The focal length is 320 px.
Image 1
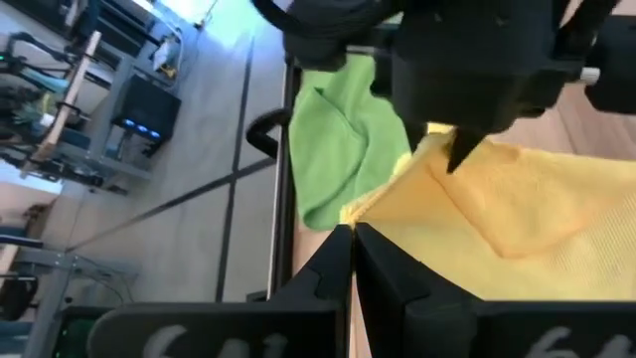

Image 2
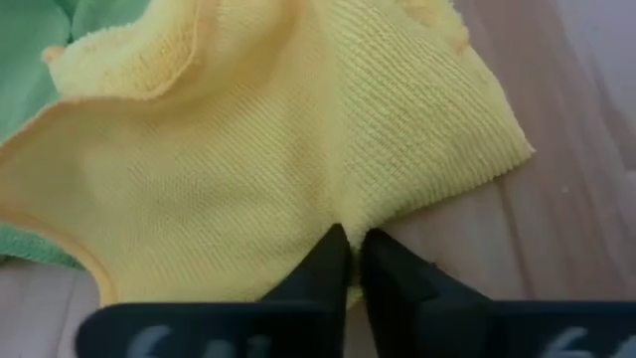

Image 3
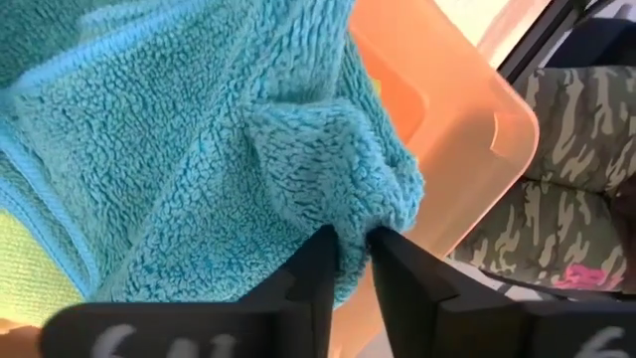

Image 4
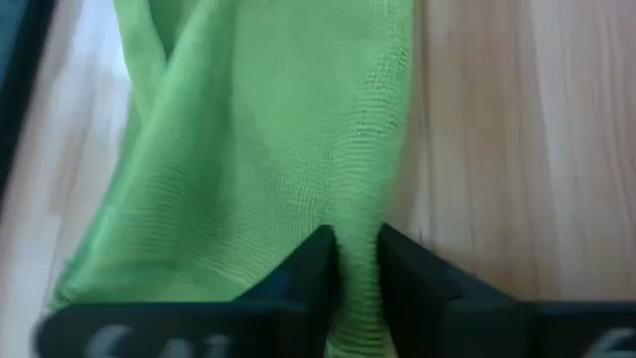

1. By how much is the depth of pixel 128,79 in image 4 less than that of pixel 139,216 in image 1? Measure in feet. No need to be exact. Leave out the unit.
9
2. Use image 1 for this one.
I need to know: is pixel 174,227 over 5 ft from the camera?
Yes
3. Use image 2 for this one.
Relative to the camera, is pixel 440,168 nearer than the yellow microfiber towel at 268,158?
Yes
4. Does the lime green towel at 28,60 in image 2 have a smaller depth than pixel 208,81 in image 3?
No
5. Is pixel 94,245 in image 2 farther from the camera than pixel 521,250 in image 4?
Yes
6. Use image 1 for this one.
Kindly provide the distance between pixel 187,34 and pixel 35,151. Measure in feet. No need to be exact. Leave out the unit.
7
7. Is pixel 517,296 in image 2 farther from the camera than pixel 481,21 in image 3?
No
